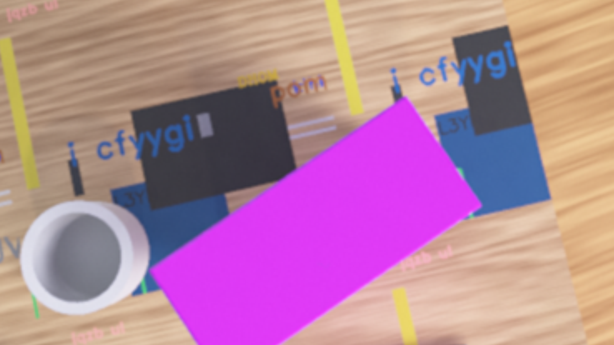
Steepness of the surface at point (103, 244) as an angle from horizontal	0°
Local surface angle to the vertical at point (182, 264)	89°
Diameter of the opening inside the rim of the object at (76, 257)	0.037 m
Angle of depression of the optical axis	87°
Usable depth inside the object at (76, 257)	0.036 m
